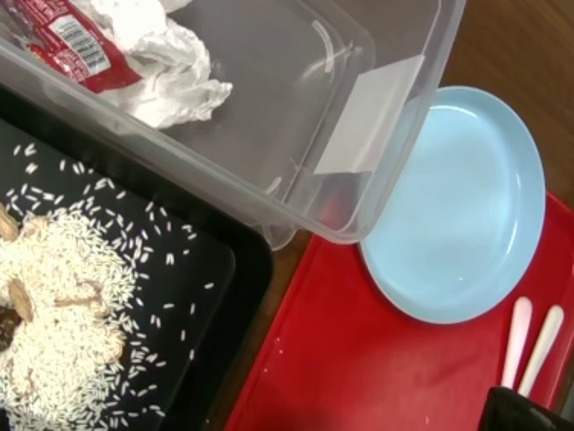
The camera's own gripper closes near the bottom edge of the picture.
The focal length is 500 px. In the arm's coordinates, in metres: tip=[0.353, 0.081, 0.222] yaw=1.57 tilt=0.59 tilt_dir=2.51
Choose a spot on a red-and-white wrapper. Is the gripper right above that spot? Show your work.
Red-and-white wrapper: at (45, 20)
Spot straight below the gripper: (105, 294)
Error right in the image ≈ -0.037 m
Error up in the image ≈ 0.142 m
Image right, in the arm's axes = (cos(yaw), sin(yaw)) = (cos(1.57), sin(1.57)) = (0.001, 1.000)
Image up, in the arm's axes = (-sin(yaw), cos(yaw)) = (-1.000, 0.001)
Move = error right * image right + error up * image up = -0.037 * (0.001, 1.000) + 0.142 * (-1.000, 0.001) = (-0.142, -0.037) m
New position = tip + move = (0.353, 0.081) + (-0.142, -0.037) = (0.211, 0.044) m
Distance to move = sqrt((-0.142)^2 + (-0.037)^2) = 0.147 m
Lined up (within 0.02 m)? 0.147 >= 0.02, so no
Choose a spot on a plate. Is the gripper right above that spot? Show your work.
Plate: at (451, 242)
Spot straight below the gripper: (105, 294)
Error right in the image ≈ 0.279 m
Error up in the image ≈ 0.035 m
Image right, in the arm's axes = (cos(yaw), sin(yaw)) = (cos(1.57), sin(1.57)) = (0.001, 1.000)
Image up, in the arm's axes = (-sin(yaw), cos(yaw)) = (-1.000, 0.001)
Move = error right * image right + error up * image up = 0.279 * (0.001, 1.000) + 0.035 * (-1.000, 0.001) = (-0.035, 0.279) m
New position = tip + move = (0.353, 0.081) + (-0.035, 0.279) = (0.318, 0.360) m
Distance to move = sqrt((-0.035)^2 + 0.279^2) = 0.281 m
Lined up (within 0.02 m)? 0.281 >= 0.02, so no
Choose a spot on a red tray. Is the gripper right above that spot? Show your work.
Red tray: at (359, 404)
Spot straight below the gripper: (105, 294)
Error right in the image ≈ 0.194 m
Error up in the image ≈ -0.092 m
Image right, in the arm's axes = (cos(yaw), sin(yaw)) = (cos(1.57), sin(1.57)) = (0.001, 1.000)
Image up, in the arm's axes = (-sin(yaw), cos(yaw)) = (-1.000, 0.001)
Move = error right * image right + error up * image up = 0.194 * (0.001, 1.000) + (-0.092) * (-1.000, 0.001) = (0.092, 0.194) m
New position = tip + move = (0.353, 0.081) + (0.092, 0.194) = (0.445, 0.275) m
Distance to move = sqrt(0.092^2 + 0.194^2) = 0.215 m
Lined up (within 0.02 m)? 0.215 >= 0.02, so no
